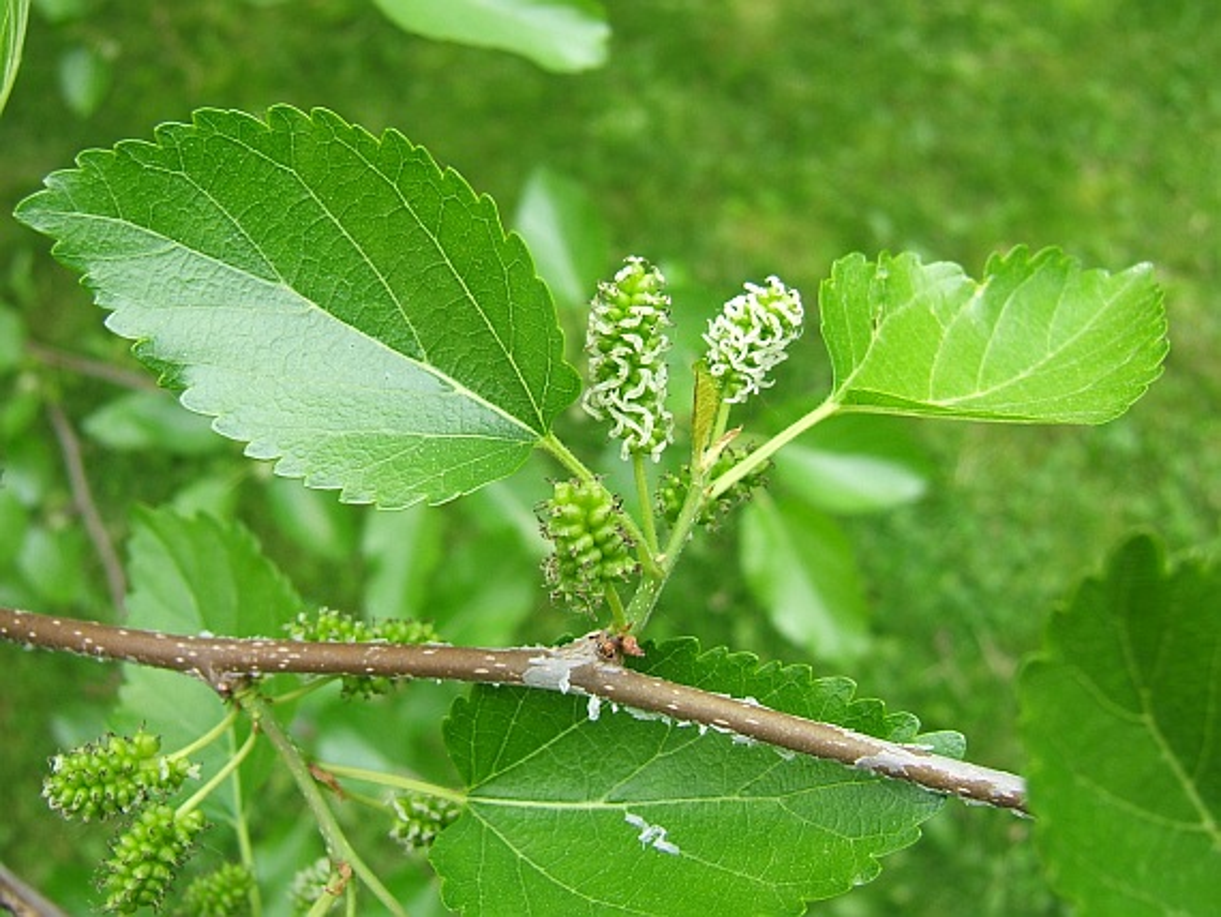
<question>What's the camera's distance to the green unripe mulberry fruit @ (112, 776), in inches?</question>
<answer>9 in</answer>
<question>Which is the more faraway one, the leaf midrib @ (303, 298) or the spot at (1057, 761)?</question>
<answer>the leaf midrib @ (303, 298)</answer>
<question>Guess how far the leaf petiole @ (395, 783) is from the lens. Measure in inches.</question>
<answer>10 in</answer>
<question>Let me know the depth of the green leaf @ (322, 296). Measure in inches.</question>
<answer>9 in</answer>
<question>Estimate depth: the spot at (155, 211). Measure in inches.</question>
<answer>9 in</answer>
